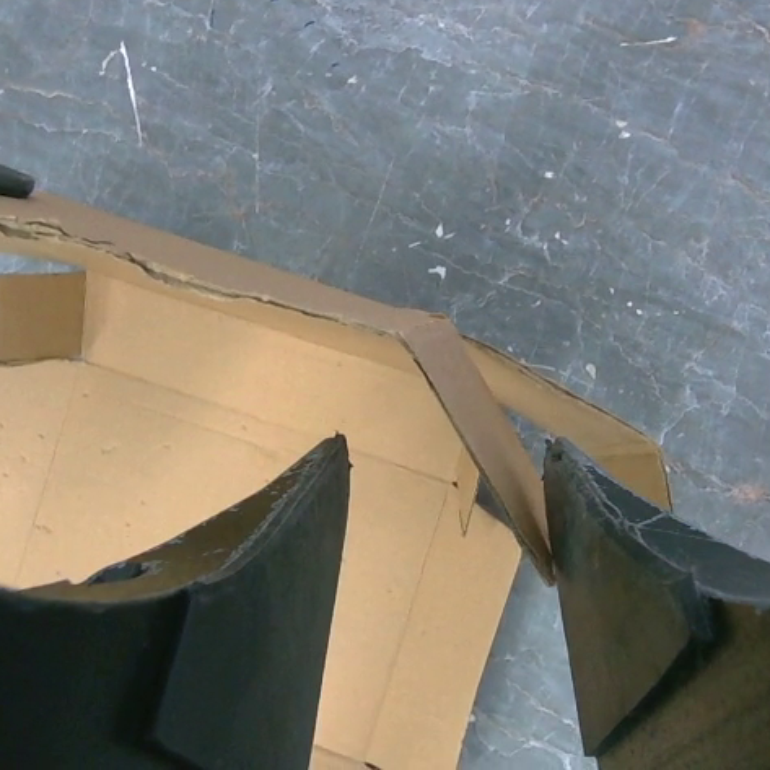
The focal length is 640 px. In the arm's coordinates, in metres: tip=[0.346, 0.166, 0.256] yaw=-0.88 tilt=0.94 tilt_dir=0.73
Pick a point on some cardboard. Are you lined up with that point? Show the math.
Cardboard: at (161, 375)
Going straight down, the gripper lands at: (466, 428)
Gap right in the image ≈ -0.193 m
Gap up in the image ≈ 0.034 m
Image right, in the arm's axes = (cos(yaw), sin(yaw)) = (cos(-0.88), sin(-0.88)) = (0.637, -0.771)
Image up, in the arm's axes = (-sin(yaw), cos(yaw)) = (0.771, 0.637)
Move = gap right · image right + gap up · image up = -0.193 · (0.637, -0.771) + 0.034 · (0.771, 0.637) = (-0.097, 0.170) m
Target = tip + move = (0.346, 0.166) + (-0.097, 0.170) = (0.249, 0.336) m
Length of the move = √((-0.097)² + 0.170²) = 0.196 m
Lined up (within 0.02 m)? 0.196 ≥ 0.02, so no
